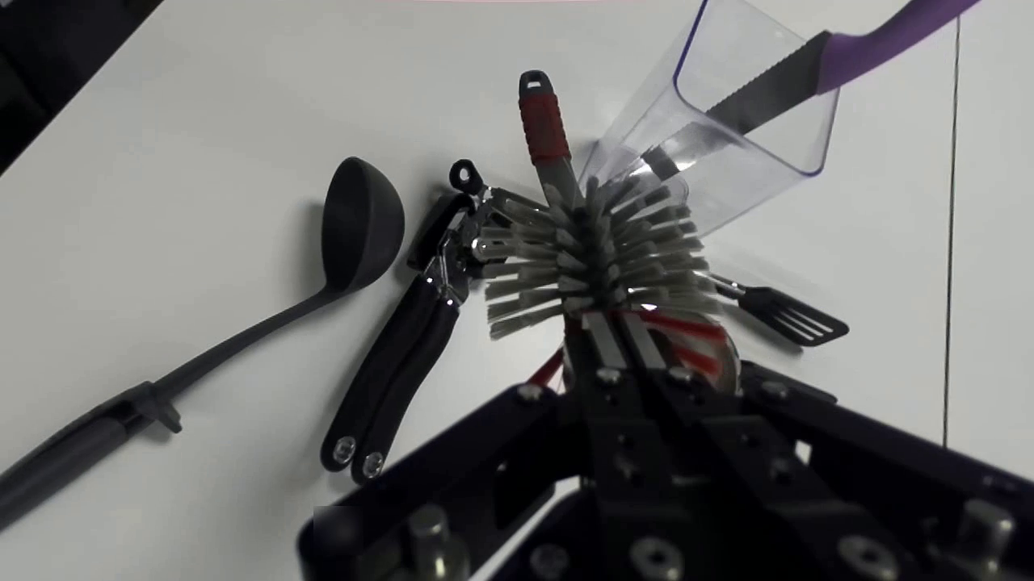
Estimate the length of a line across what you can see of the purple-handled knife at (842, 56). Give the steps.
Actual size ≈ 3.3 cm
Opposite edges: (829, 32), (854, 78)
Size in the image = √((854 − 829)² + (78 − 32)²) = 52 px
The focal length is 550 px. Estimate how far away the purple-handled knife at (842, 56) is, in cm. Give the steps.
Distance from the camera = focal length × actual size / size in the image = 550 × 3.3 / 52 = 34.9 cm
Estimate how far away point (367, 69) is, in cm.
44.7
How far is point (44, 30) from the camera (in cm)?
39.3
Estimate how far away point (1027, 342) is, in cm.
57.6
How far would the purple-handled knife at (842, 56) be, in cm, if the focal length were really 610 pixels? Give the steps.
Distance from the camera = focal length × actual size / size in the image = 610 × 3.3 / 52 = 38.7 cm
